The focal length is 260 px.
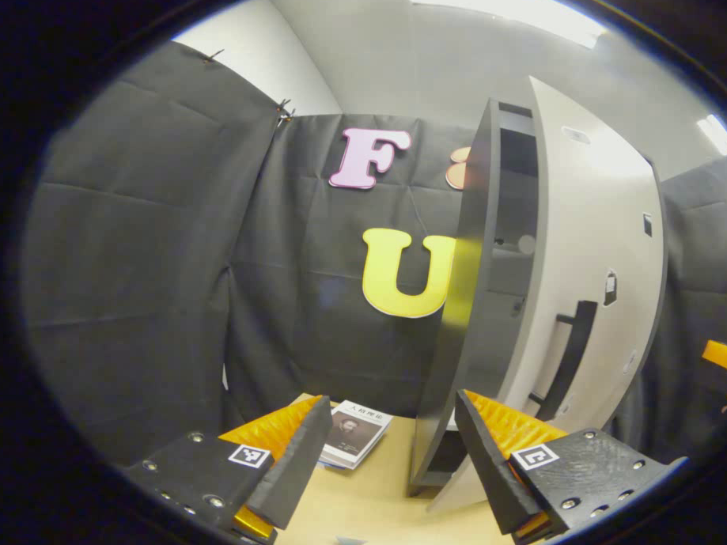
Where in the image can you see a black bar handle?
(571,355)

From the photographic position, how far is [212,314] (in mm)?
835

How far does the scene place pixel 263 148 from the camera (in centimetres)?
94.1

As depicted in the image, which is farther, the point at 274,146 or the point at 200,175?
the point at 274,146

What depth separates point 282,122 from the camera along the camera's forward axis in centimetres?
97.3

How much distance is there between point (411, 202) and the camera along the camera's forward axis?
0.874 meters

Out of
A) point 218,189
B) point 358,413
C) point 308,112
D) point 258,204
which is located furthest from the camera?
point 308,112

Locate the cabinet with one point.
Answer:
(460,306)

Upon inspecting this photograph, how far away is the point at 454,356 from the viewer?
1.218 feet

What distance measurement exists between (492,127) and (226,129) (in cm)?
96.9

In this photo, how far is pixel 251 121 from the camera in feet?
2.795

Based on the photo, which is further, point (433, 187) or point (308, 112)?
point (308, 112)

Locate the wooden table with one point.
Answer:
[380, 504]

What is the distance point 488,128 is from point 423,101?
2.492 meters

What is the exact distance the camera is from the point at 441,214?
0.859 metres

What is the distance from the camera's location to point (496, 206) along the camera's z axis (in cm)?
30.8

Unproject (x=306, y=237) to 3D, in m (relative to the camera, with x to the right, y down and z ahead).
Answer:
(-0.211, -0.145, 0.907)

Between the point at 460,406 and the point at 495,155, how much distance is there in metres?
0.374

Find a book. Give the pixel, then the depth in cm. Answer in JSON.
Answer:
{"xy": [356, 437], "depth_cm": 53.5}

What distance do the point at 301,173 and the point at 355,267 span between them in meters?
0.498

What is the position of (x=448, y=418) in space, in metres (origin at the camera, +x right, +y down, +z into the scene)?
(0.129, 0.268, 0.326)
